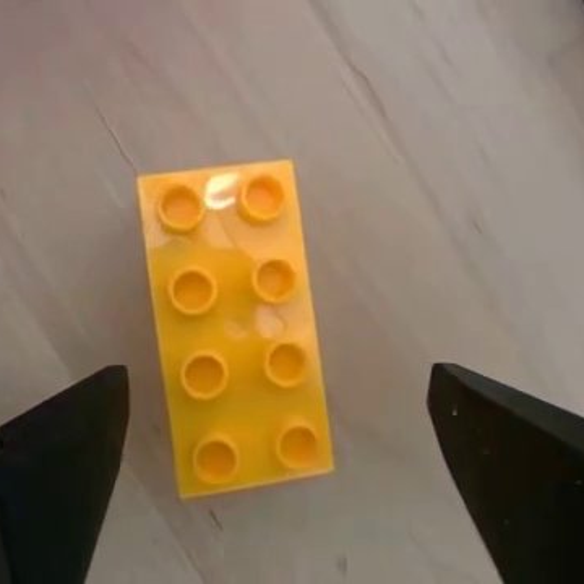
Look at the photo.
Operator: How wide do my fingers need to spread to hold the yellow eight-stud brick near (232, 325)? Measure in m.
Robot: 0.031 m
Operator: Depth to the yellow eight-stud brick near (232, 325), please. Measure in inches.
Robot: 4.0 in
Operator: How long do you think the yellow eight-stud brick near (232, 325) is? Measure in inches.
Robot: 2.5 in
